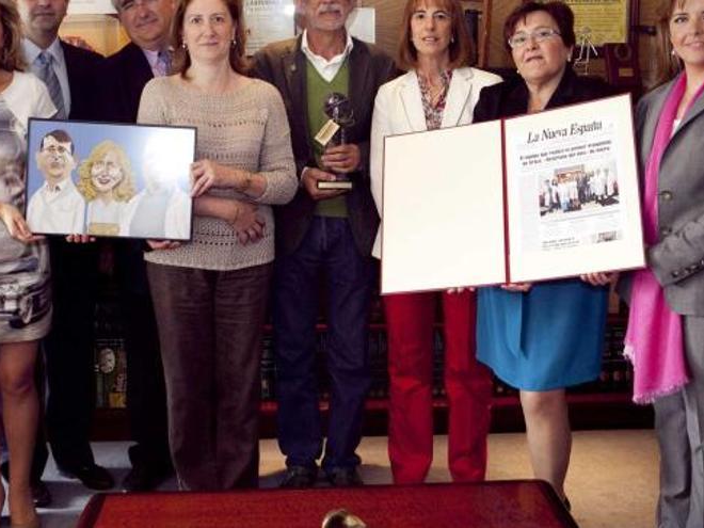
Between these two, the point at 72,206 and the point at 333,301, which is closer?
the point at 72,206

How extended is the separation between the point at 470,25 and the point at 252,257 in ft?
4.69

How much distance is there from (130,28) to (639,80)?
1944 mm

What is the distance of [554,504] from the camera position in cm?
175

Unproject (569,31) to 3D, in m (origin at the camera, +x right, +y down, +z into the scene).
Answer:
(0.59, -0.63, 2.34)

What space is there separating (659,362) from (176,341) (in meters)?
1.34

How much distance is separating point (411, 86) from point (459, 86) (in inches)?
5.8

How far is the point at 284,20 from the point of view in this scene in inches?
135

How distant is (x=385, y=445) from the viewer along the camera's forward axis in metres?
3.35

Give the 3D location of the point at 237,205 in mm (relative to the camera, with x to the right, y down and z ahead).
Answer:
(-327, -167, 2437)

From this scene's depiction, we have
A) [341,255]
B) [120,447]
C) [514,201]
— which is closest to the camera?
[514,201]

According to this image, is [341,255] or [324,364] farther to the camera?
[324,364]

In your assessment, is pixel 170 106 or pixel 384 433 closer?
pixel 170 106

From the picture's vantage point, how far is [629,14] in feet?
11.3

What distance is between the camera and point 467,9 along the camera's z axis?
340 centimetres

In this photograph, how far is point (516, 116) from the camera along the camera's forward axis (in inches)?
89.5

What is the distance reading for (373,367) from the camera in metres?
3.40

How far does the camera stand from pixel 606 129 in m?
2.12

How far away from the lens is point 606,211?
2105 mm

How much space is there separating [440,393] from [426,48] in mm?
1435

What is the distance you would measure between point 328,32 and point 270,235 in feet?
2.22

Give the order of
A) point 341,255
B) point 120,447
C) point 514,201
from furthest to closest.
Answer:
point 120,447, point 341,255, point 514,201

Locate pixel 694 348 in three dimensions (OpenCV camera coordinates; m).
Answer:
(0.84, 0.21, 2.11)
